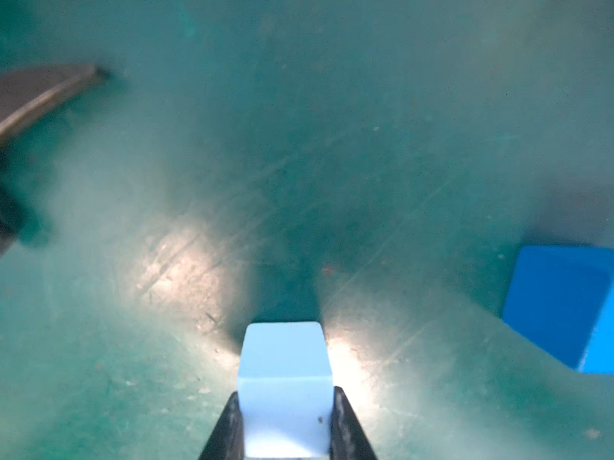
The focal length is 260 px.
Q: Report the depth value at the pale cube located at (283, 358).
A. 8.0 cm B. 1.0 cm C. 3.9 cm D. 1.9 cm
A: A
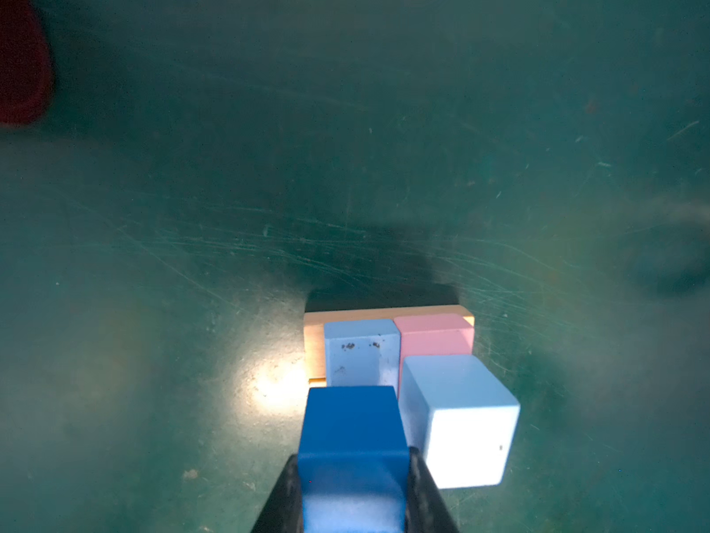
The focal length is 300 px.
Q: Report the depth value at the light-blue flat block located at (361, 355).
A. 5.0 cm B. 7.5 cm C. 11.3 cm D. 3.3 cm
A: C
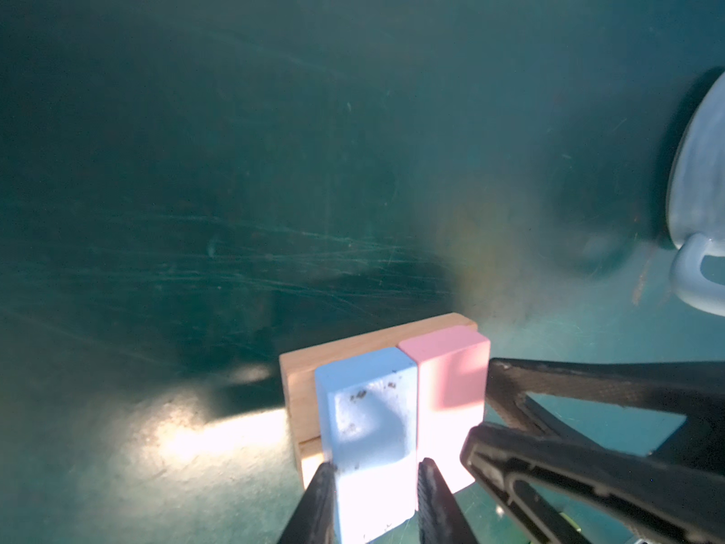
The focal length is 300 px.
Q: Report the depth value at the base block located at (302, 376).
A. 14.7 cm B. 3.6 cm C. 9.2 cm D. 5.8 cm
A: C
